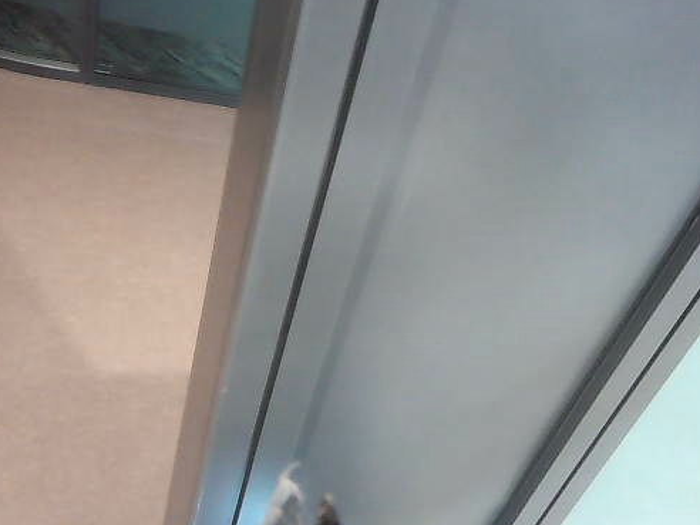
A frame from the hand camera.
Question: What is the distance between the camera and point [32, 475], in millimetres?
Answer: 991 mm

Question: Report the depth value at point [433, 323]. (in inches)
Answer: 14.2 in

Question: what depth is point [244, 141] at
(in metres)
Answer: 0.307 m

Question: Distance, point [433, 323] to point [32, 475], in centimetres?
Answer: 87.0 cm

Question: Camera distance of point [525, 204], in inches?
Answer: 13.0 in

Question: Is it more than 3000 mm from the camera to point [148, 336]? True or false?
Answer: false

